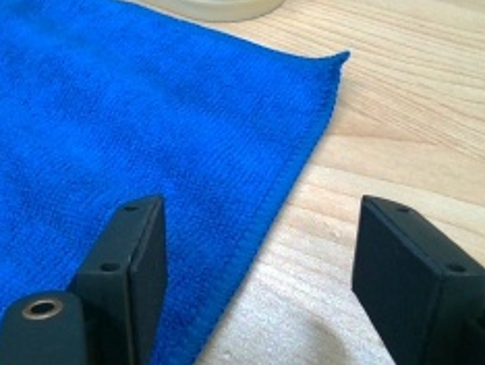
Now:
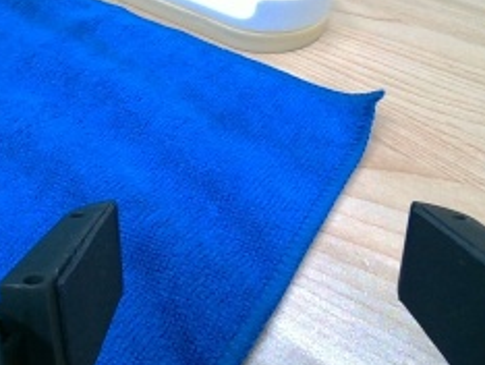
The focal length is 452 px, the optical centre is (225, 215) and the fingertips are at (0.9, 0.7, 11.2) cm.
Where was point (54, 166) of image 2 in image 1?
out of view
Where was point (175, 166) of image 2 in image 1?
[127, 144]
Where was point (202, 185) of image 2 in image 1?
[156, 162]
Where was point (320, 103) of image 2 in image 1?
[283, 70]
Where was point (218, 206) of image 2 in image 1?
[175, 183]
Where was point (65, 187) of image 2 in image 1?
[6, 172]
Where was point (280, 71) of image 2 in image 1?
[241, 39]
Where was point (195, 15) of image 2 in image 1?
out of view
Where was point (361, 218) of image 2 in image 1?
[330, 187]
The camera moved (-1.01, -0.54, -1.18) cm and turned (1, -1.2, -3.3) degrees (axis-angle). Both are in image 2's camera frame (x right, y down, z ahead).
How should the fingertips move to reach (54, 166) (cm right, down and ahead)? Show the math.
In image 1: out of view, so can't triangulate
Depth ≈ 16.8 cm
Right of the camera = (x − centre x) × depth ÷ focal length = (54 − 225) × 16.8 ÷ 452 = -6.4 cm
Down from the camera = (y − centre y) × depth ÷ focal length = (166 − 215) × 16.8 ÷ 452 = -1.8 cm
Offset = (right, down, depth) − fingertips = (-6.4, -1.8, 16.8) − (0.9, 0.7, 11.2) = (-7.3, -2.5, 5.6) cm
Between the fingers? no
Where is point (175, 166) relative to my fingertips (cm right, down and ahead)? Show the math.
In image 1: (127, 144)
Lens distortion: small
Corrected for the turn = (127, 144) rotated by (-1, 1.2, 3.3) degrees = (141, 147)
Disparity in x = 141 − 175 = -34 px
Pixels from centre = 141 − 225 = -84 px
Depth = (focal length × move right − pixels from centre × move ahead) ÷ disparity = (452 × (-1.01) − (-84) × (-1.18)) ÷ (-34) = (-456.52 − 99.12) ÷ (-34) = -555.64 ÷ (-34) = 16.3 cm
Right of the camera = (x − centre x) × depth ÷ focal length = (175 − 225) × 16.3 ÷ 452 = -1.8 cm
Down from the camera = (y − centre y) × depth ÷ focal length = (166 − 215) × 16.3 ÷ 452 = -1.8 cm
Offset = (right, down, depth) − fingertips = (-1.8, -1.8, 16.3) − (0.9, 0.7, 11.2) = (-2.7, -2.5, 5.1) cm
Between the fingers? no
